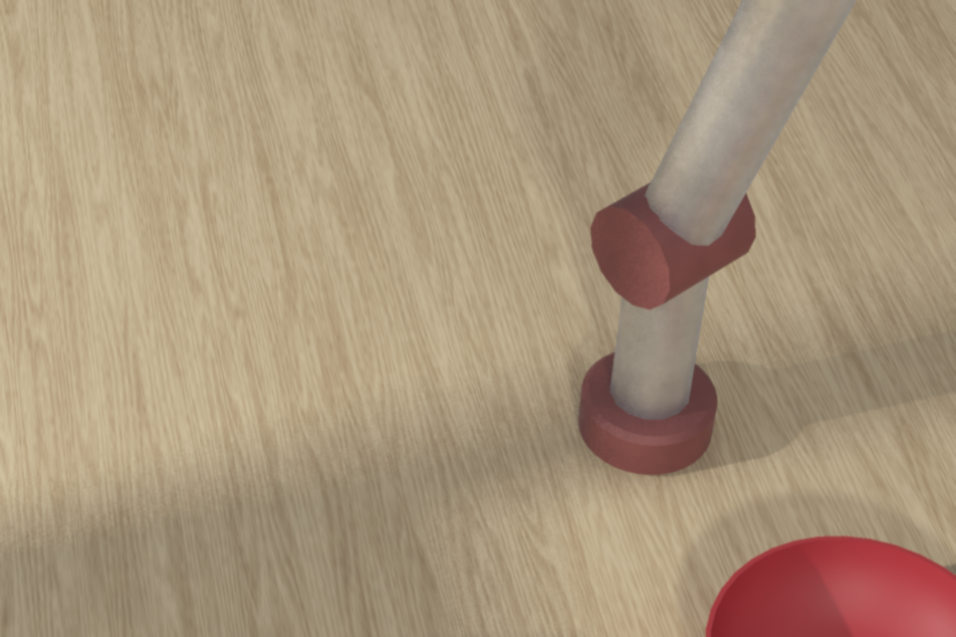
What's the distance to the spot at x=919, y=422 from the camera position? I need it in metres.
Approx. 1.3 meters
is the spot at x=607, y=85 further away than 2 meters from cam
No
What depth does the camera see the spot at x=707, y=316 at? I need it in metres.
Approx. 1.4 meters
Distance of the spot at x=403, y=390 from the lens? I need it in metres.
Approx. 1.3 meters
how far away is the spot at x=752, y=60 from the camera in this shot
I need it in metres.
Approx. 1.0 meters
is the spot at x=687, y=276 closer than 0.74 meters to the camera
No
How much distance separates the camera from the spot at x=99, y=528? I need it in metres.
Approx. 1.2 meters
